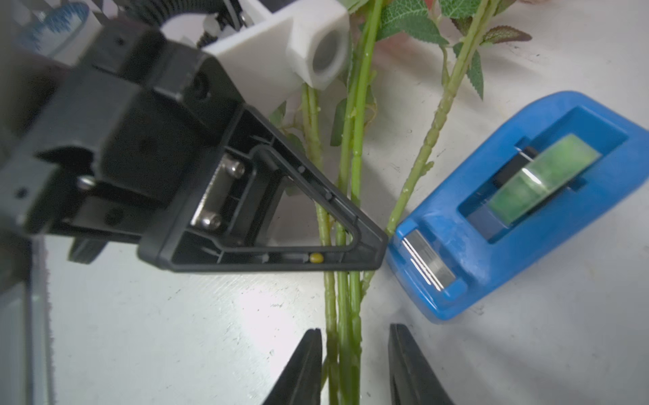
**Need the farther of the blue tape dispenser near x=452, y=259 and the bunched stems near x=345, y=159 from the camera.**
The bunched stems

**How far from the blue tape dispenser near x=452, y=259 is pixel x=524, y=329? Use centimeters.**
5.7 cm

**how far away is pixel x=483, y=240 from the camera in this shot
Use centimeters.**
9.8 cm

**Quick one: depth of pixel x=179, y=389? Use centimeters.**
13.3 cm

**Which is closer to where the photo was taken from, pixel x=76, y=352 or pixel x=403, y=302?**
Pixel x=403, y=302

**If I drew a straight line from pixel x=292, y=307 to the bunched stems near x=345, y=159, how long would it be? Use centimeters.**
8.9 cm

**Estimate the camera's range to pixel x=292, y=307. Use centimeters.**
13.9 cm

